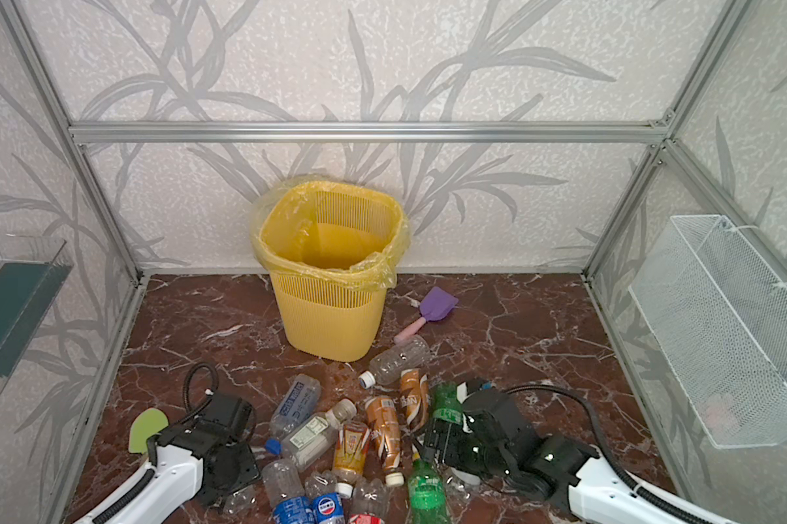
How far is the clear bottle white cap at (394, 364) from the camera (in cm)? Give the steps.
True size: about 17.5 cm
Opposite edges: (359, 382), (429, 345)
Apparent size = sqrt((429 - 359)^2 + (382 - 345)^2) = 79 px
Focal length: about 480 px
Distance from the camera = focal length * true size / apparent size = 480 * 17.5 / 79 = 106.3 cm
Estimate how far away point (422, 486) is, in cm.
83.5
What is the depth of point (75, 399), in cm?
102.9
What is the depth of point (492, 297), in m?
1.19
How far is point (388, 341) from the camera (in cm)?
110.4
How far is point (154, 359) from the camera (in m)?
1.07
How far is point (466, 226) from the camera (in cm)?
119.1
